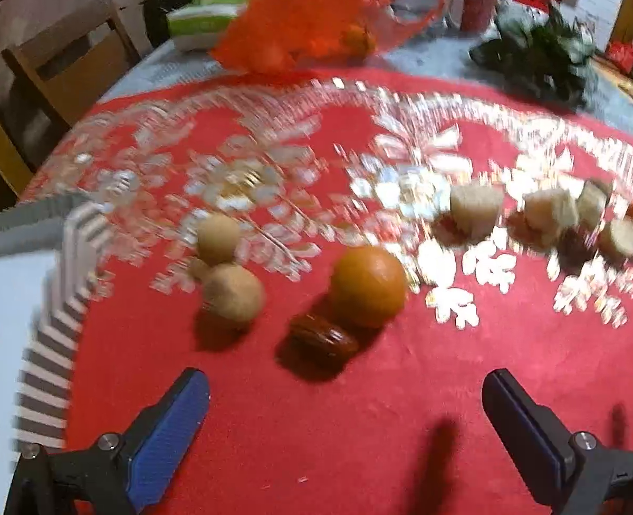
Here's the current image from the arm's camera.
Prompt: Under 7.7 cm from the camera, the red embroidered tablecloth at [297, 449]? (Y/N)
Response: N

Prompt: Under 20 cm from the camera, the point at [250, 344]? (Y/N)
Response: Y

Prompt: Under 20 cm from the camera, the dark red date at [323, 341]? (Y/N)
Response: Y

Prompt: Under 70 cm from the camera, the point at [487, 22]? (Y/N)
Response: Y

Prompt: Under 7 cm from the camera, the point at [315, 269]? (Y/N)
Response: N

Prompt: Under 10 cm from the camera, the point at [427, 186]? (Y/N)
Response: N

